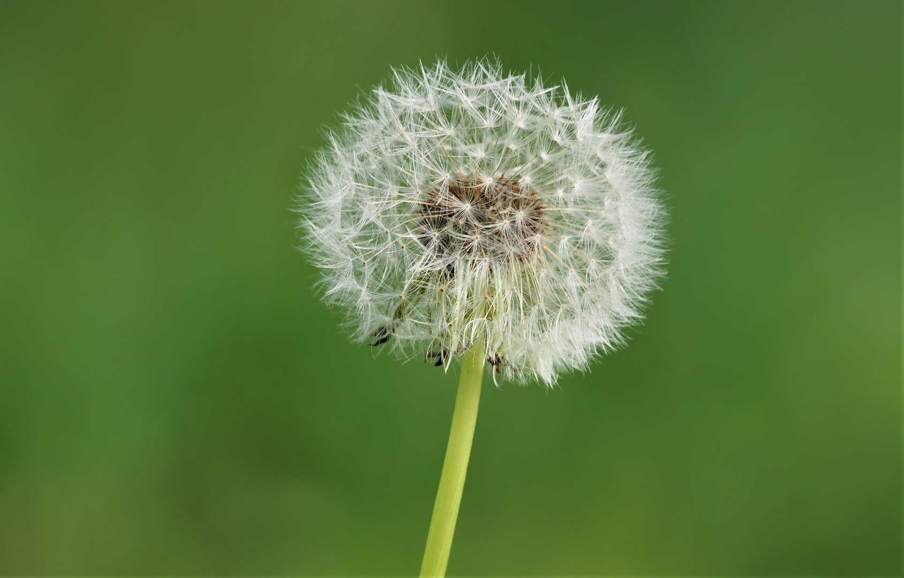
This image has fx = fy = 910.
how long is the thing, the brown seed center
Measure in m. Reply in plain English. The estimated length of the brown seed center is 0.015 m.
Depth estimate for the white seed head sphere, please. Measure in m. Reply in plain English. Measured from the camera, the white seed head sphere is 0.108 m away.
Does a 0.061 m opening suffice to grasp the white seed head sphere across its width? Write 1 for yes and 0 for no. 1
